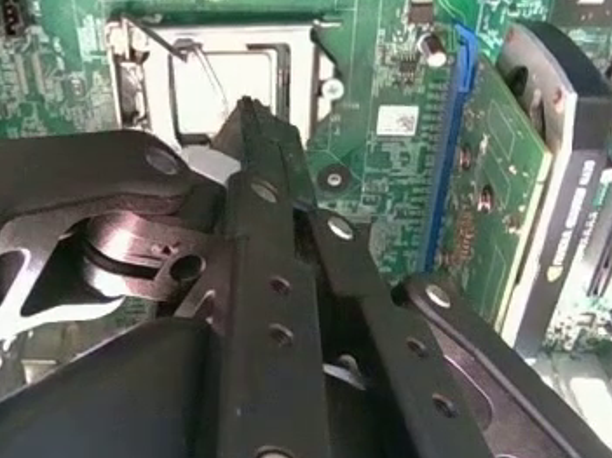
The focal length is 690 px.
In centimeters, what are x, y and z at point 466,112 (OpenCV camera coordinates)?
(4.9, -3.7, 22.2)

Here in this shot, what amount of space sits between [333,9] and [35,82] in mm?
103

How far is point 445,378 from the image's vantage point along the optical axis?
3.88 inches

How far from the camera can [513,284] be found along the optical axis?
19.2cm

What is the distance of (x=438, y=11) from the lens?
217mm

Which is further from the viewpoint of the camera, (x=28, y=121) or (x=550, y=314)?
(x=28, y=121)

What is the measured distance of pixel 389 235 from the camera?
27.3cm

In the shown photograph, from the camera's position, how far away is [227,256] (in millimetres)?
101

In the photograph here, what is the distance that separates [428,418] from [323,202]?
17.6 centimetres

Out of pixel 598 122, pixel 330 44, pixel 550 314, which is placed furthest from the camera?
pixel 330 44

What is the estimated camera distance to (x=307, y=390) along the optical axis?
80 millimetres

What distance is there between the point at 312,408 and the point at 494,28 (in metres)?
0.175

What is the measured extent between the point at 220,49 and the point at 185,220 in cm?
11.4

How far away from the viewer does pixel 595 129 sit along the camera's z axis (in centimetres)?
16.5

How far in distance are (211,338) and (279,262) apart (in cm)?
1.9

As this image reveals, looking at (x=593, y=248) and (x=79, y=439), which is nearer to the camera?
(x=79, y=439)

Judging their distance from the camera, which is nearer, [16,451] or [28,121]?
[16,451]

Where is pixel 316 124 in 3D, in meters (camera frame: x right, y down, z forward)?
(0.003, -0.036, 0.236)

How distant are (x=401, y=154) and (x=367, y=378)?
16.1cm

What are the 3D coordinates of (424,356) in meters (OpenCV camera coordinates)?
(0.016, 0.018, 0.102)

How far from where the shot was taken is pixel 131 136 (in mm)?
116

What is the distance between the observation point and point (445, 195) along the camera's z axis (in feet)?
0.810

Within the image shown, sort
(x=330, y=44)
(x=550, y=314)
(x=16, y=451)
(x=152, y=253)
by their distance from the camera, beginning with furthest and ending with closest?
(x=330, y=44) → (x=550, y=314) → (x=152, y=253) → (x=16, y=451)
